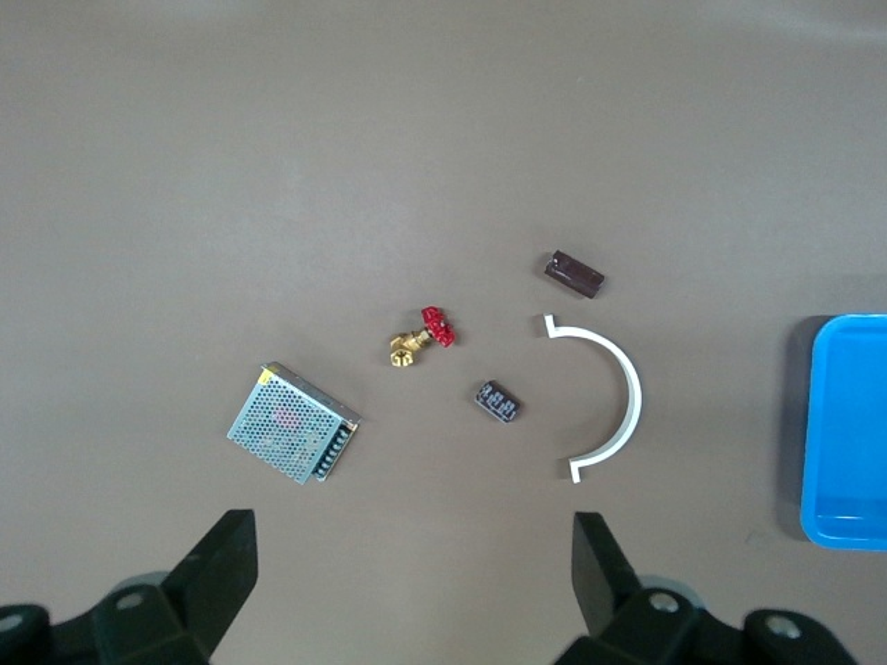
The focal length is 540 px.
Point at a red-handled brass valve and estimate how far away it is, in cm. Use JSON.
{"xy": [408, 342], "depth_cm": 61.5}
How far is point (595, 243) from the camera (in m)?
0.613
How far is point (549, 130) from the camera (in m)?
0.604
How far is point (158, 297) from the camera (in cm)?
66.6
